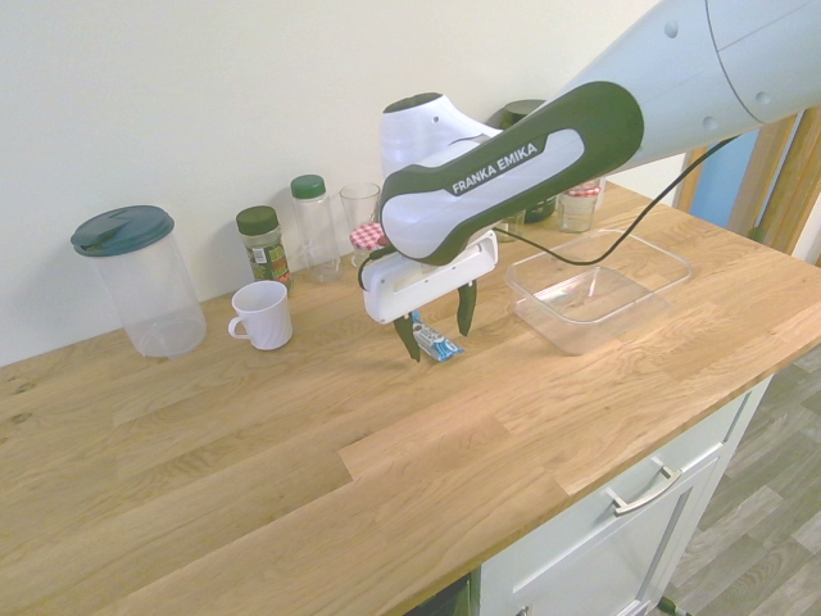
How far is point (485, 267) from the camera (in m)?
0.696
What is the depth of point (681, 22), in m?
0.310
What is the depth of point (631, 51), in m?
0.327
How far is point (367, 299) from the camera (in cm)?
63.2
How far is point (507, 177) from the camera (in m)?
0.386
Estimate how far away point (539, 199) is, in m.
0.384
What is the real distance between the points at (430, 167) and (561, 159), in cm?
12.9
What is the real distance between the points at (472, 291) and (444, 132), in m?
0.258
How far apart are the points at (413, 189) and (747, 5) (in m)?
0.253
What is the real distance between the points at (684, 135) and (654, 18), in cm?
7.7
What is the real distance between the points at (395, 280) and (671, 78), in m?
0.373
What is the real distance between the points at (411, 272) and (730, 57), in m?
0.396
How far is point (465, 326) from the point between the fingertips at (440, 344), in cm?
4.5
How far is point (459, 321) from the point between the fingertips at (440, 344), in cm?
4.5
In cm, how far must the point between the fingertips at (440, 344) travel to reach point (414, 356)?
5.1
